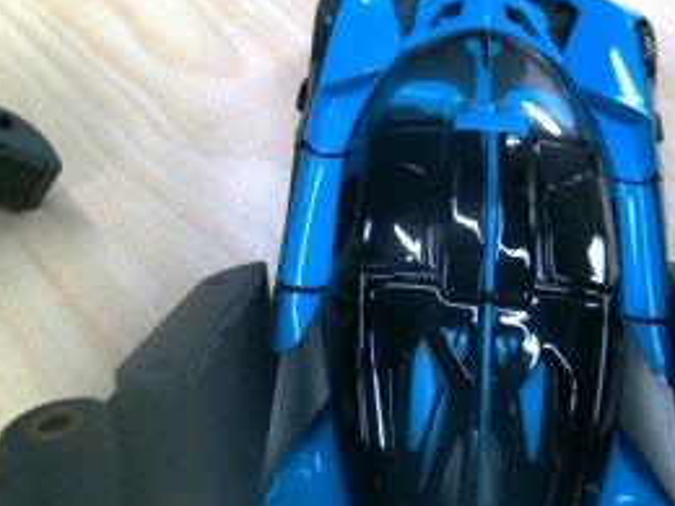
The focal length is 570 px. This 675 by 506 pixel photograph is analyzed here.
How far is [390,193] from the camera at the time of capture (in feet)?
0.26

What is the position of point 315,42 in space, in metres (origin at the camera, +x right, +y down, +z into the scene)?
(-0.003, -0.036, 0.099)

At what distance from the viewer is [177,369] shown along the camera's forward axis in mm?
64

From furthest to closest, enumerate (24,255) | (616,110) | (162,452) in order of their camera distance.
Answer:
(24,255)
(616,110)
(162,452)

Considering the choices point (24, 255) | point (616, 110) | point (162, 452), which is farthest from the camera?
point (24, 255)

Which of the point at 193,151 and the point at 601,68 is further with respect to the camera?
the point at 193,151

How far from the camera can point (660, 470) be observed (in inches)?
2.53

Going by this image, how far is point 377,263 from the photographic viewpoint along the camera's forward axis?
74 mm

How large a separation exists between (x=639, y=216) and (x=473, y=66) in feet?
0.11

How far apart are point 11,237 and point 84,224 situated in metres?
0.01

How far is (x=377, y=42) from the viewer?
0.309 ft

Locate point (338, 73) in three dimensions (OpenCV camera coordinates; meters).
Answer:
(0.001, -0.029, 0.092)

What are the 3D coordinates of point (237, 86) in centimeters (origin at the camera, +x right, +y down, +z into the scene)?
(-2.3, -4.0, 13.9)

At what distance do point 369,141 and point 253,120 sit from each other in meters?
0.06

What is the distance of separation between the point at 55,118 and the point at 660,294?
13.5 centimetres

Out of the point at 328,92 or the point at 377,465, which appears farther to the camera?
the point at 328,92

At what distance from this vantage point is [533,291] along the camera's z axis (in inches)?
2.75

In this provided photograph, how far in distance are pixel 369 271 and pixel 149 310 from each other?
0.06 metres

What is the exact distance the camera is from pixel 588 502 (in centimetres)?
6.4

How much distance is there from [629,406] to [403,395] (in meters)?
0.03

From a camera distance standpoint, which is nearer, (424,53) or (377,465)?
(377,465)

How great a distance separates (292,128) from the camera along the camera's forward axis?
0.13 m

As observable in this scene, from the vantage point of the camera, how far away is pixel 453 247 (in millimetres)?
72
